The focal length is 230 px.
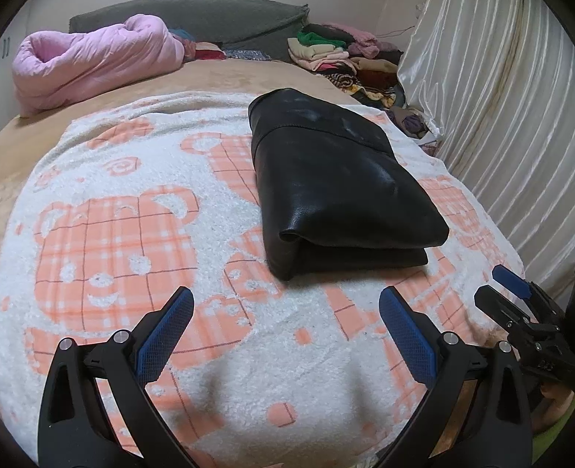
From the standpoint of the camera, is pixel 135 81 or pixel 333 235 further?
pixel 135 81

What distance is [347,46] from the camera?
1296mm

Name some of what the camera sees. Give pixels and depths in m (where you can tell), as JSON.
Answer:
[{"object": "grey headboard", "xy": [197, 17]}, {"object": "black leather garment", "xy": [333, 184], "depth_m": 0.207}, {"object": "shiny white curtain", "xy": [499, 120]}, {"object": "pink quilt", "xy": [97, 61]}]

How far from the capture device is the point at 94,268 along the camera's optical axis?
16.3 centimetres

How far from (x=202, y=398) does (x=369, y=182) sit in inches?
9.45

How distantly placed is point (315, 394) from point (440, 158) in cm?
180.7

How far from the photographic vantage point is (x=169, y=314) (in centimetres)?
8.4

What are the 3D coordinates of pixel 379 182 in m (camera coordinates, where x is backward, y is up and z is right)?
(-0.222, 0.053, 0.095)

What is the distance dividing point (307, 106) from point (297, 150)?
10.7 cm

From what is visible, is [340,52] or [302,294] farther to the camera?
[340,52]

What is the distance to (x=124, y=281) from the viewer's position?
16.7 cm

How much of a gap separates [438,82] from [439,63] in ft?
0.59

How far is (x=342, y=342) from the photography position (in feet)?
0.59

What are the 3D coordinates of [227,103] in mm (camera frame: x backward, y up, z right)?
(-482, 317, -145)

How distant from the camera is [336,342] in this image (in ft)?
0.58

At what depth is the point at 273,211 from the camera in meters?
0.20

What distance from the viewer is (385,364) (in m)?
0.17
